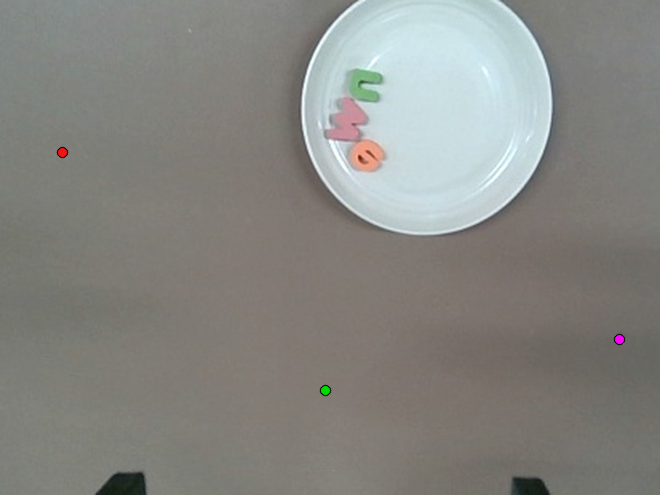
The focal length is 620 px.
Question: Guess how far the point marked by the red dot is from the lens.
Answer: About 54.8cm.

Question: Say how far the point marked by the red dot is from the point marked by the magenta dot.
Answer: About 52.0cm.

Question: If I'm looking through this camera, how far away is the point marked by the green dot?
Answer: About 58.7cm.

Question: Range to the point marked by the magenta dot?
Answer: About 54.6cm.

